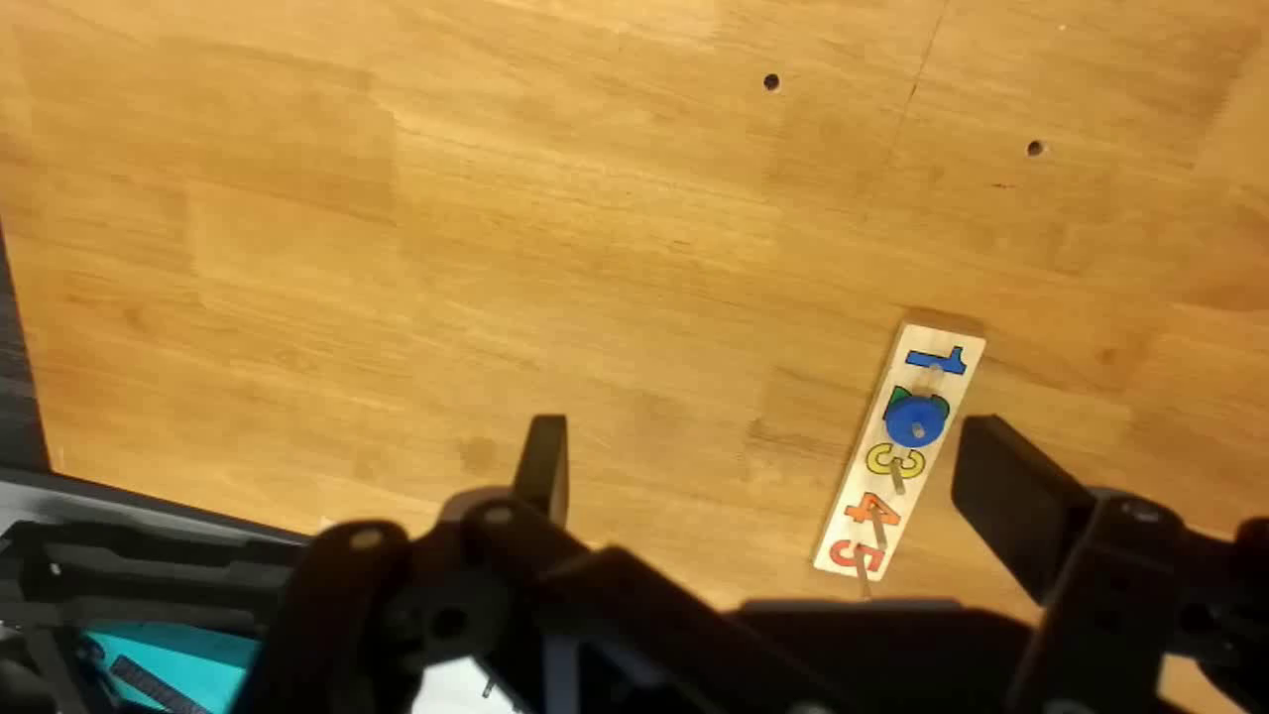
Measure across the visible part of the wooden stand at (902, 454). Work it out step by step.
True span ≈ 5.7 cm
Endpoints: (858, 437), (932, 466)
Span in the image = √((932 - 858)² + (466 - 437)²) = 79 px
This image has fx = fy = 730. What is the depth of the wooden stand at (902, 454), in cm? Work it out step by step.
Distance = focal length · true span / span in the image = 730 · 5.7 / 79 = 52.7 cm
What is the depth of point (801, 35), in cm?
41.7
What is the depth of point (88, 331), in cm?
58.4
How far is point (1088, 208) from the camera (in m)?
0.435
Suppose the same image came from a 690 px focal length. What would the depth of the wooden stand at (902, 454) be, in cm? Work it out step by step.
Distance = focal length · true span / span in the image = 690 · 5.7 / 79 = 49.8 cm
